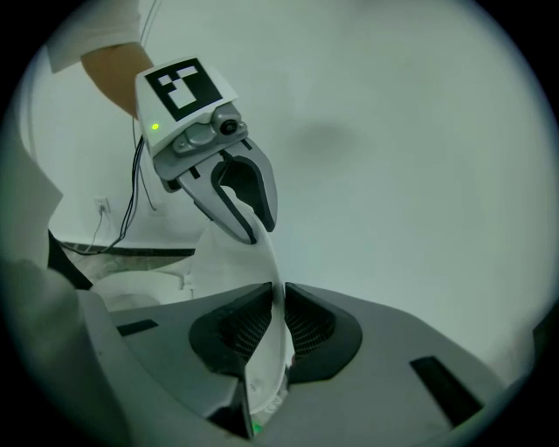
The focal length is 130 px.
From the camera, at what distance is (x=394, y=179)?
0.254 meters

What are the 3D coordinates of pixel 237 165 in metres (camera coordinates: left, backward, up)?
(0.047, -0.137, 0.060)

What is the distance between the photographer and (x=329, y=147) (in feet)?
1.386

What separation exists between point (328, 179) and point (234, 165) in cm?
37.1

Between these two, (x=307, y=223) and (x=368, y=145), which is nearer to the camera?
(x=368, y=145)

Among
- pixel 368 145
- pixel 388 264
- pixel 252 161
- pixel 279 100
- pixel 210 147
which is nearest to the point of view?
pixel 210 147

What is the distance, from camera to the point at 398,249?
24.0cm

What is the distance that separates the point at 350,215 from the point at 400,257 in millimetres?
172

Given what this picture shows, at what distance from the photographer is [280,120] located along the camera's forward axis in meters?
0.535

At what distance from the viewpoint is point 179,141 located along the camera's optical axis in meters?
0.088

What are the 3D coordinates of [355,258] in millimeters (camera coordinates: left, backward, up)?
(-213, -333, -110)

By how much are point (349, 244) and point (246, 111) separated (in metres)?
0.638

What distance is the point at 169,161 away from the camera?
0.297ft

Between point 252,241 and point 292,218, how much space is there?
0.449m

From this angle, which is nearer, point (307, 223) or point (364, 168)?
point (364, 168)

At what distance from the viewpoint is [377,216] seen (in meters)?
0.290

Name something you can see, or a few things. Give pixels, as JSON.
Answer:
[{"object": "lid", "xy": [231, 258]}]

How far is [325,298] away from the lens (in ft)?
0.256
